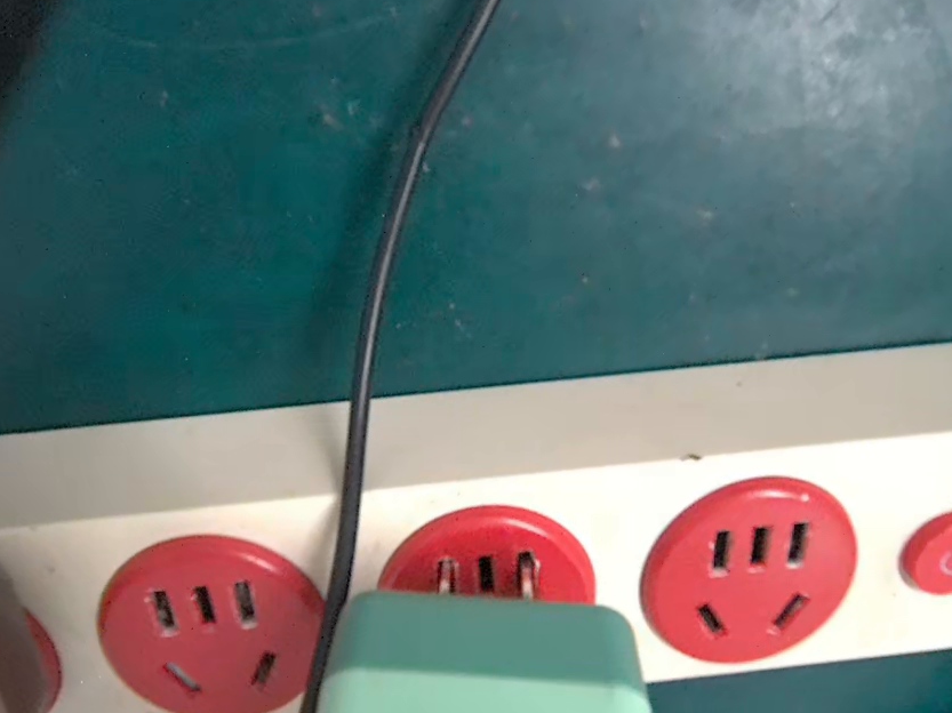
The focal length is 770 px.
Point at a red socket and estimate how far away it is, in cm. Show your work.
Pixel: (487, 545)
Edges: (400, 544), (587, 557)
Apparent span = √((587 − 400)² + (557 − 544)²) = 187 px
Physical span ≈ 2.9 cm
Distance = focal length × physical span / apparent span = 770 × 2.9 / 187 = 11.9 cm
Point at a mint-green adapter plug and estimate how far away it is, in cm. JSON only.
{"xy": [470, 696], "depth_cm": 9.0}
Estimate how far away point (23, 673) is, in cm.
11.3
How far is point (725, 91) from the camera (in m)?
0.120
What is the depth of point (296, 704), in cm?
13.2
